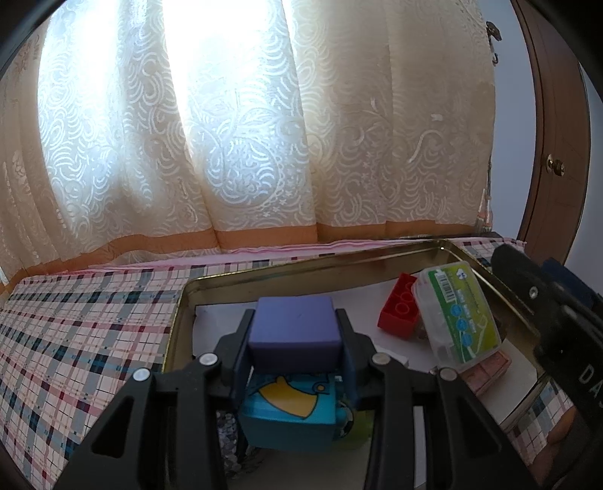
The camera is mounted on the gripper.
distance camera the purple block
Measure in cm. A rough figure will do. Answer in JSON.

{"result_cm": 9}

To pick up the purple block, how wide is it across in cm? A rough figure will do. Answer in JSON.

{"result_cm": 4}

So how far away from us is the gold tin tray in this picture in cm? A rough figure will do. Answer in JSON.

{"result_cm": 23}

